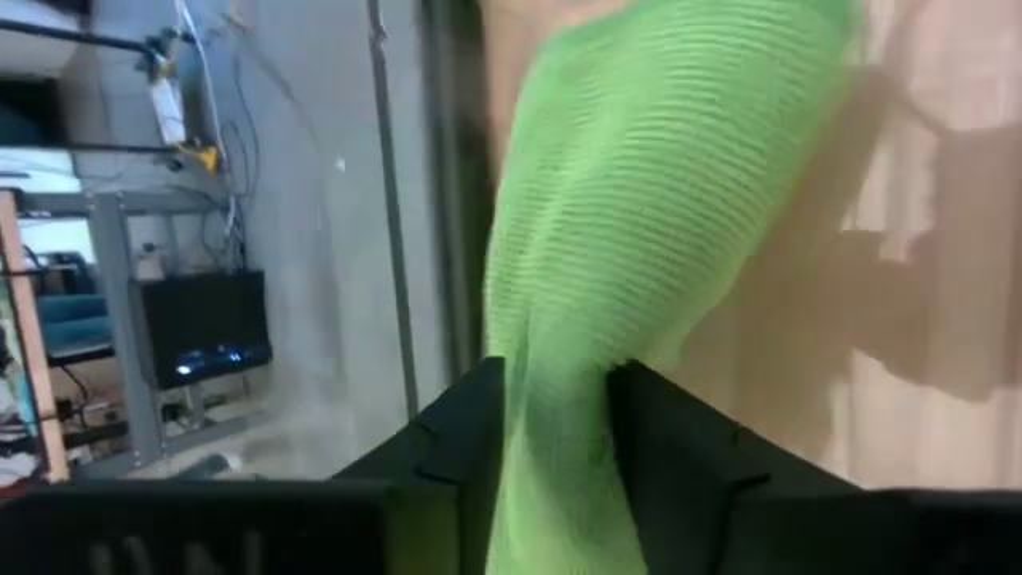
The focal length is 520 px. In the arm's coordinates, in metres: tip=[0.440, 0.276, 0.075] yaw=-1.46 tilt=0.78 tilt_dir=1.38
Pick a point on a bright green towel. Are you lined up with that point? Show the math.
Bright green towel: pixel (551, 440)
Where the gripper would land if it went straight down: (563, 382)
Gap right in the image ≈ 0.006 m (as if seen from straight overhead; perspective puts the point's pixel left of the landing spot)
Gap up in the image ≈ -0.007 m
Image right, in the arm's axes = (cos(yaw), sin(yaw)) = (cos(-1.46), sin(-1.46)) = (0.111, -0.994)
Image up, in the arm's axes = (-sin(yaw), cos(yaw)) = (0.994, 0.111)
Move = gap right · image right + gap up · image up = 0.006 · (0.111, -0.994) + (-0.007) · (0.994, 0.111) = (-0.006, -0.007) m
New position = tip + move = (0.440, 0.276) + (-0.006, -0.007) = (0.434, 0.269) m
Length of the move = √((-0.006)² + (-0.007)²) = 0.009 m
Lined up (within 0.02 m)? 0.009 < 0.02, so yes
